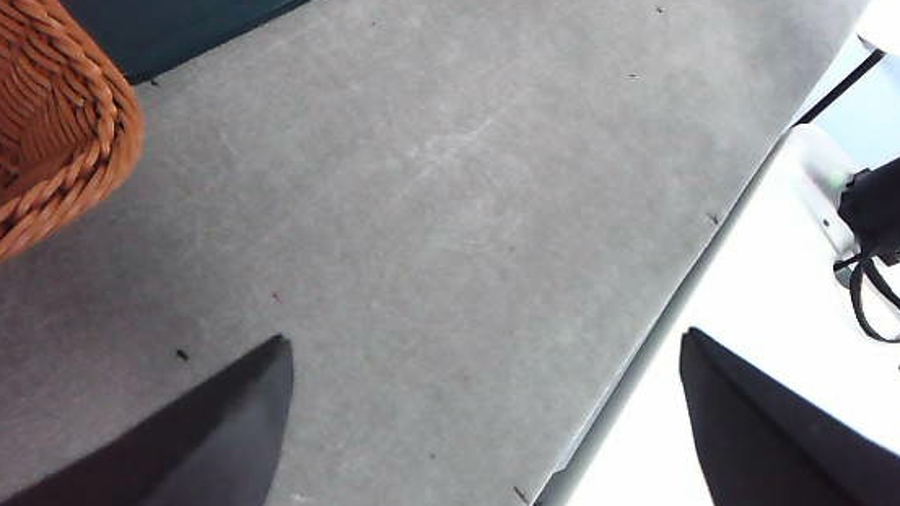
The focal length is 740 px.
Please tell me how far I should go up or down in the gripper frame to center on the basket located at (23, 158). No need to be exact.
2 centimetres down.
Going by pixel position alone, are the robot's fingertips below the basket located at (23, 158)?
Yes.
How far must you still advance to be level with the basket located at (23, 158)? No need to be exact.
16 centimetres.
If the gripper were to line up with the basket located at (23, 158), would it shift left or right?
Left.
